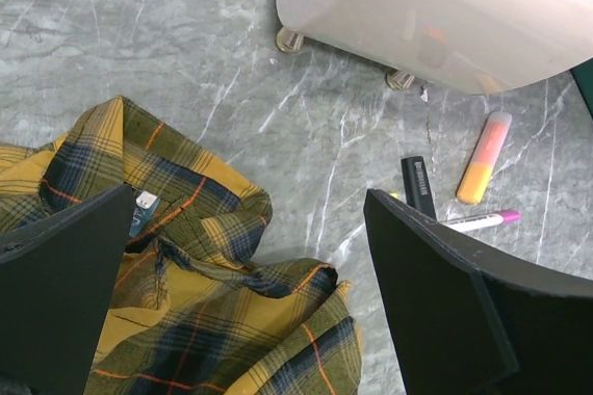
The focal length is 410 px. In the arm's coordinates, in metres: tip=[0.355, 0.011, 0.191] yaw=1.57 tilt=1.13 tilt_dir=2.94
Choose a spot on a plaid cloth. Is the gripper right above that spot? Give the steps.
Plaid cloth: at (204, 321)
Going straight down, the gripper lands at: (188, 210)
Error right in the picture ≈ 0.030 m
Error up in the picture ≈ -0.075 m
Picture right, in the arm's axes = (cos(yaw), sin(yaw)) = (cos(1.57), sin(1.57)) = (0.001, 1.000)
Picture up, in the arm's axes = (-sin(yaw), cos(yaw)) = (-1.000, 0.001)
Move = error right × picture right + error up × picture up = 0.030 × (0.001, 1.000) + (-0.075) × (-1.000, 0.001) = (0.075, 0.030) m
New position = tip + move = (0.355, 0.011) + (0.075, 0.030) = (0.430, 0.041) m
Distance to move = √(0.075² + 0.030²) = 0.081 m
Lined up (within 0.02 m)? 0.081 ≥ 0.02, so no
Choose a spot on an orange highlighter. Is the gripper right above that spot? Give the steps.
Orange highlighter: at (471, 189)
Going straight down, the gripper lands at: (188, 210)
Error right in the picture ≈ 0.306 m
Error up in the picture ≈ 0.035 m
Picture right, in the arm's axes = (cos(yaw), sin(yaw)) = (cos(1.57), sin(1.57)) = (0.001, 1.000)
Picture up, in the arm's axes = (-sin(yaw), cos(yaw)) = (-1.000, 0.001)
Move = error right × picture right + error up × picture up = 0.306 × (0.001, 1.000) + 0.035 × (-1.000, 0.001) = (-0.035, 0.306) m
New position = tip + move = (0.355, 0.011) + (-0.035, 0.306) = (0.320, 0.317) m
Distance to move = √((-0.035)² + 0.306²) = 0.308 m
Lined up (within 0.02 m)? 0.308 ≥ 0.02, so no
